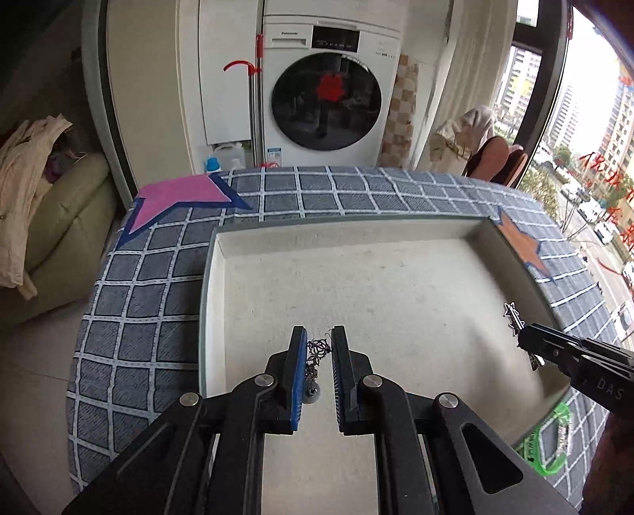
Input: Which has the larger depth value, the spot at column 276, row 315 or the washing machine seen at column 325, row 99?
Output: The washing machine seen at column 325, row 99
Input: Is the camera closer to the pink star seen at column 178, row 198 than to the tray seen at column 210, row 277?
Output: No
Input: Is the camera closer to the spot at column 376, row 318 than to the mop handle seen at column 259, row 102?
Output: Yes
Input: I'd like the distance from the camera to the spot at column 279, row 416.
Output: Roughly 6.2 cm
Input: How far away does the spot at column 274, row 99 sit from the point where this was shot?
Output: Roughly 83.4 cm
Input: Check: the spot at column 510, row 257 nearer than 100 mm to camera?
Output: No
